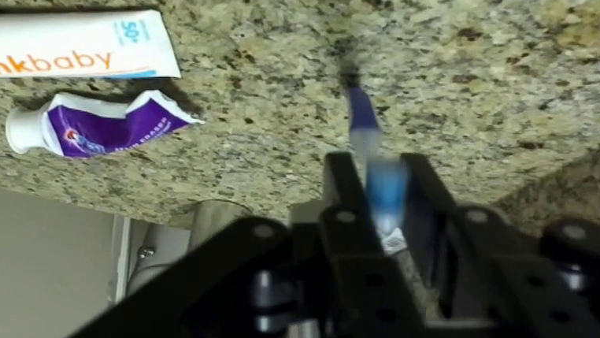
how far between pixel (561, 283) and the white tube at (19, 47)
Report lengths in mm. -> 274 mm
How far away does pixel (497, 106) sit from the point where this was shot? Report lengths in mm. -> 333 mm
I want to know how far pixel (406, 50) is from pixel (583, 267). Report lengths in mm. -> 192 mm
